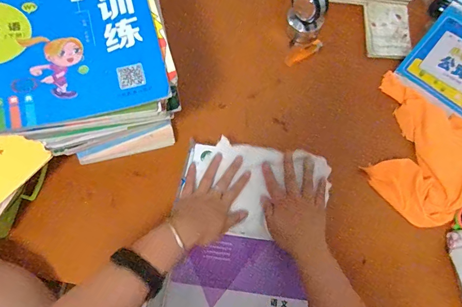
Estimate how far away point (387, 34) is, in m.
0.686
